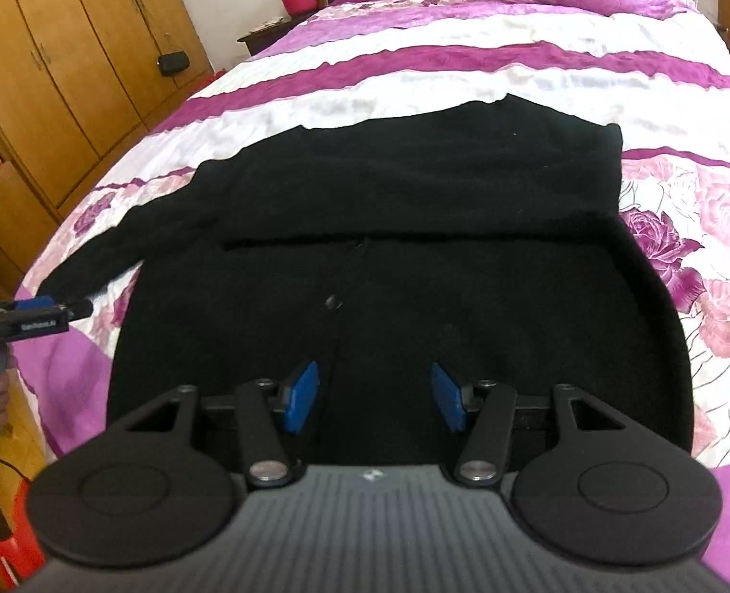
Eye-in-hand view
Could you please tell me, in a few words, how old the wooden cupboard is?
Sorry, the photo can't show its age.
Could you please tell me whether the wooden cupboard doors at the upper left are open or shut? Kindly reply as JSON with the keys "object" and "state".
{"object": "wooden cupboard doors", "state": "shut"}
Please determine how far apart the small button at (331, 302) and the black long-sleeved garment at (417, 216) are.
approx 3.6 in
From the viewpoint of this shot, is the point at (497, 438) under 2 in away? True or false?
false
Depth reading at the small button at (331, 302)?
9.2 in.
Say the depth of the black long-sleeved garment at (417, 216).
Estimated at 10.2 in.
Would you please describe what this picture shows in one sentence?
A black garment is laid out on a bed with a white, pink and purple floral cover, with a gripper in the foreground and wooden cupboards at the upper left.
